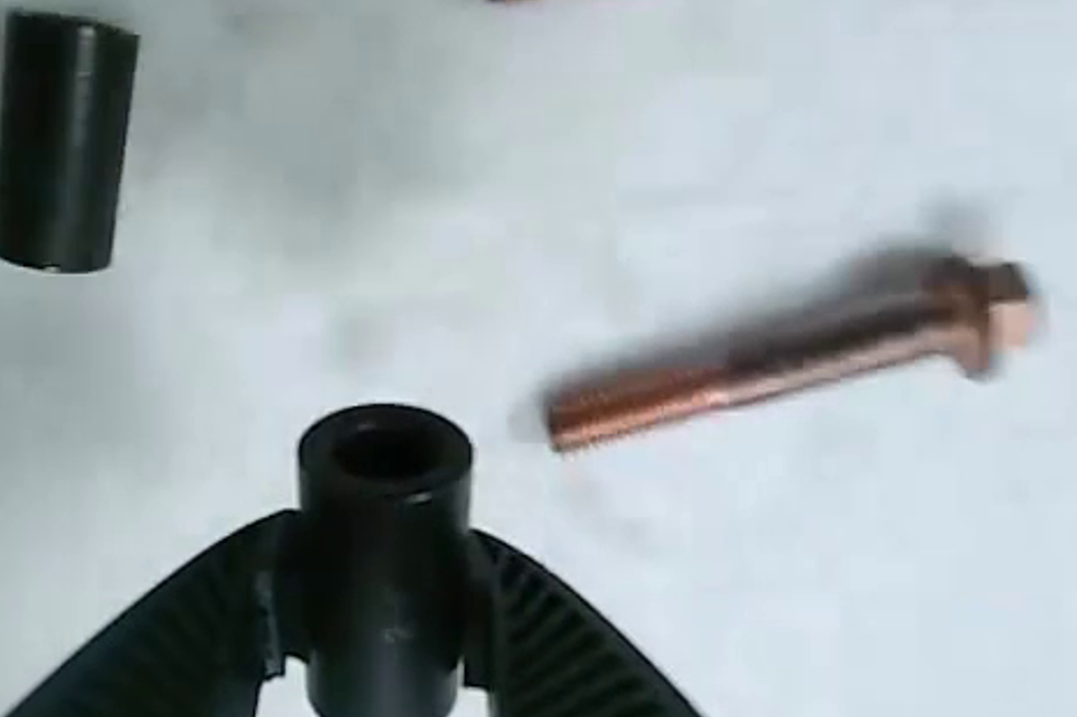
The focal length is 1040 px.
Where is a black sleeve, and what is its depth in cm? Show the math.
Position in the image: (388, 597)
Edges: (292, 563), (472, 584)
Apparent size = √((472 − 292)² + (584 − 563)²) = 181 px
Real size ≈ 2.1 cm
Depth = focal length × real size / apparent size = 1040 × 2.1 / 181 = 12.1 cm
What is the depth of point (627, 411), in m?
0.167
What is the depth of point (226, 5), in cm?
15.0
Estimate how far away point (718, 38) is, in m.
0.152
